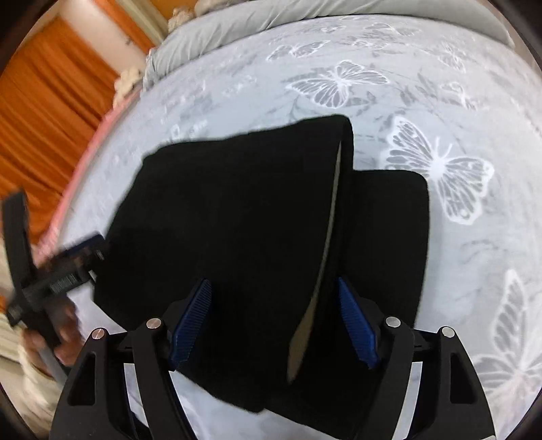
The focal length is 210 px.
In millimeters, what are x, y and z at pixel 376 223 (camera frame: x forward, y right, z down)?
(123, 67, -3)

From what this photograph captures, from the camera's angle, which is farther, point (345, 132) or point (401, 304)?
point (345, 132)

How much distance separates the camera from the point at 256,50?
1.336 feet

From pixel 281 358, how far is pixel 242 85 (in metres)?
0.403

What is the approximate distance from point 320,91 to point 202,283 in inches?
10.07

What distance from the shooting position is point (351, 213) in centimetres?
13.0

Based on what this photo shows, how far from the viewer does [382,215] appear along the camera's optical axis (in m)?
0.123

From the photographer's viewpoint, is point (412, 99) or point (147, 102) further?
point (147, 102)

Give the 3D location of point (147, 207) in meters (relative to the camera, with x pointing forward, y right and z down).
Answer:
(0.197, -0.134, -0.022)

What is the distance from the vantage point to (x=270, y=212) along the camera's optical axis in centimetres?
13.4

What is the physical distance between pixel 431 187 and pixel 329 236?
0.100m

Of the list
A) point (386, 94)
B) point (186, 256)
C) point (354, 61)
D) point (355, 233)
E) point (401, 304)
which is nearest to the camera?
point (401, 304)

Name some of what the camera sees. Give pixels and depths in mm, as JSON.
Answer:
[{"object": "pants", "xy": [236, 237], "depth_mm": 138}]

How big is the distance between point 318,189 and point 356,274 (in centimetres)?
5.7

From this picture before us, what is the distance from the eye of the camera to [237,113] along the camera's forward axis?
27.3 cm

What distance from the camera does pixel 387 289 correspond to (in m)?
0.105

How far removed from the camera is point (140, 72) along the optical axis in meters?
1.432

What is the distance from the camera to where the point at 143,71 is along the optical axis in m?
1.433
